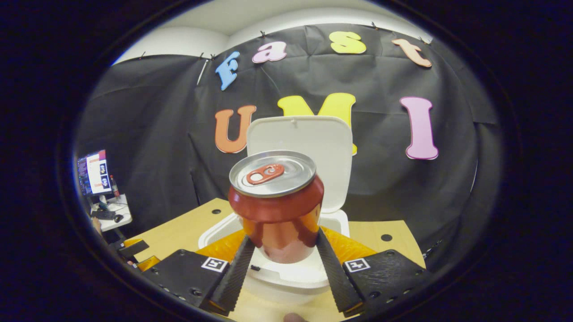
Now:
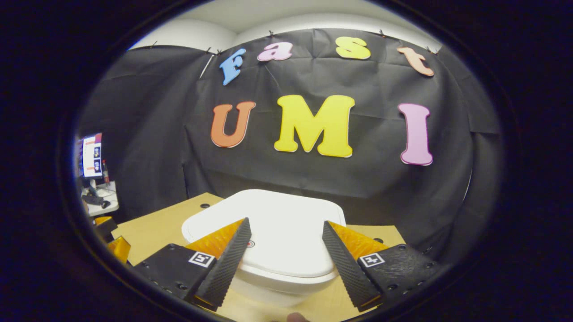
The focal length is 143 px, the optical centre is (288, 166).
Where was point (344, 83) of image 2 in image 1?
[343, 80]
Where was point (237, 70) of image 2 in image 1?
[234, 74]
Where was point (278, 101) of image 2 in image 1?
[278, 103]
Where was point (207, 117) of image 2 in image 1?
[209, 124]
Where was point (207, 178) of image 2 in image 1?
[216, 184]
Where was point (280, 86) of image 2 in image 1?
[279, 87]
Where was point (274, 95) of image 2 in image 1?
[274, 97]
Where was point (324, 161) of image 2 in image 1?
hidden
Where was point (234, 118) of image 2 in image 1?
[237, 123]
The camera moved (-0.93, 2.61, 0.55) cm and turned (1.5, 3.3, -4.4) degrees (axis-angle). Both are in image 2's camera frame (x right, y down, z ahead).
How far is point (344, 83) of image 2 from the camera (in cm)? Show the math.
In image 1: (343, 80)
Lens distortion: too large to triangulate
Estimated depth ≈ 50.3 cm
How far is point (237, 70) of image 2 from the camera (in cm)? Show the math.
In image 1: (234, 74)
Lens distortion: too large to triangulate
Estimated depth ≈ 69.1 cm
